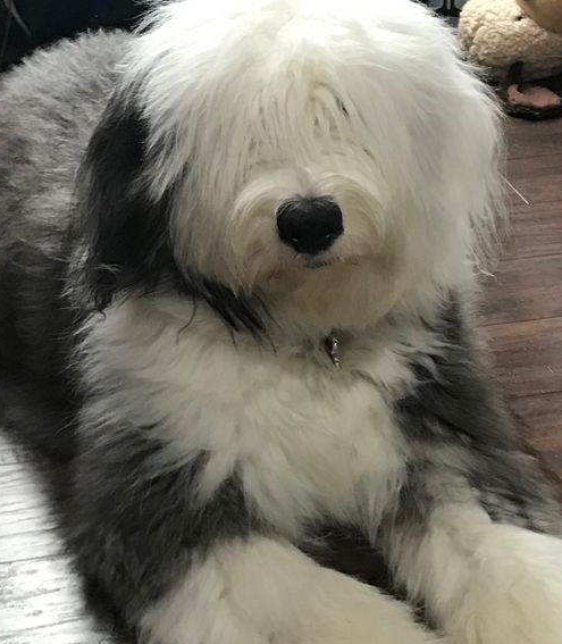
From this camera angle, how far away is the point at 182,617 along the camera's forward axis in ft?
5.09

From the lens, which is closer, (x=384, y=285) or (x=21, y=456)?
(x=384, y=285)

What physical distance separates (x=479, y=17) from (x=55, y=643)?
91.3 inches

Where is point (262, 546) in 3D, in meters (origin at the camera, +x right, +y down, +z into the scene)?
(-0.02, 0.29, 1.59)

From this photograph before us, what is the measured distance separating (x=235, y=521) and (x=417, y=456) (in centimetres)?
27

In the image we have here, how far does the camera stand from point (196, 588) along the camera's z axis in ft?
5.10

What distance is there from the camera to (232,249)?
150 centimetres

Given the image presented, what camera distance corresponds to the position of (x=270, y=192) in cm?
145

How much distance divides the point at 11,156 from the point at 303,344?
78 cm

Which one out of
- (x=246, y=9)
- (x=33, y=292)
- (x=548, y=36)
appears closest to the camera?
(x=246, y=9)

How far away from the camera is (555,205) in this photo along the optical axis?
282cm

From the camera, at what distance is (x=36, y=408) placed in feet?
6.80

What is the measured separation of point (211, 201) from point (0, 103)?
3.09ft

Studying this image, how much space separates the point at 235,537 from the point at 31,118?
94cm

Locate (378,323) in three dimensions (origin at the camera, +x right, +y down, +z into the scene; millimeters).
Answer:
(133, 2, 1696)

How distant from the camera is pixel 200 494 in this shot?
161 cm

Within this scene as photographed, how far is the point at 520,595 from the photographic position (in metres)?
1.50

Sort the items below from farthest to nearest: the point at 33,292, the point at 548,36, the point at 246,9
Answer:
the point at 548,36 → the point at 33,292 → the point at 246,9

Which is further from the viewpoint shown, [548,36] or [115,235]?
[548,36]

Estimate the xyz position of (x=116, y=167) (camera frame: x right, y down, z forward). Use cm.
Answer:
(-21, -20, 161)

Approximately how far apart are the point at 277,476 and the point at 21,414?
2.07 feet

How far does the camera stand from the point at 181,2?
160cm

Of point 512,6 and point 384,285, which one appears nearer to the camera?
point 384,285
